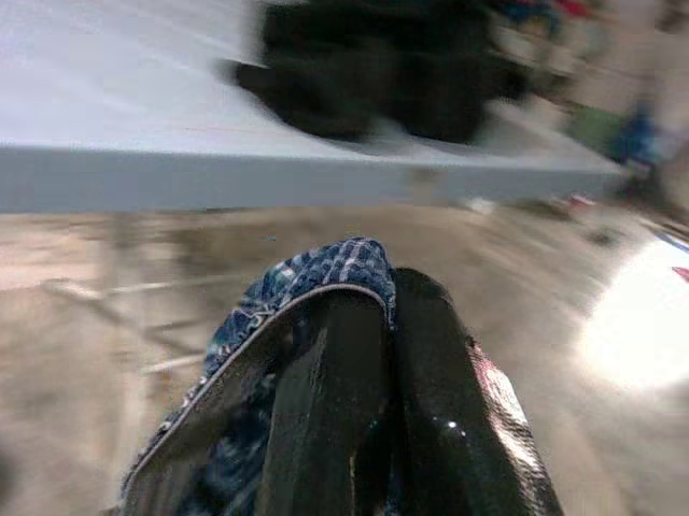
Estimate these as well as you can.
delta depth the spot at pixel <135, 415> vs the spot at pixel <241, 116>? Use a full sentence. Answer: The additional distance from the camera to the spot at pixel <135, 415>, beyond the spot at pixel <241, 116>, is 53.3 centimetres.
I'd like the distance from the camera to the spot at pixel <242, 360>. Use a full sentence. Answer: Measured from the camera, the spot at pixel <242, 360> is 9.2 centimetres away.
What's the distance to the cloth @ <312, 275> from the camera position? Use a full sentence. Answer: Relative to the camera, the cloth @ <312, 275> sits at a depth of 8.3 centimetres.
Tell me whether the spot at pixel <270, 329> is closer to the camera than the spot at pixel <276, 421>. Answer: No
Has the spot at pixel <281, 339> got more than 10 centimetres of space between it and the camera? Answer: No
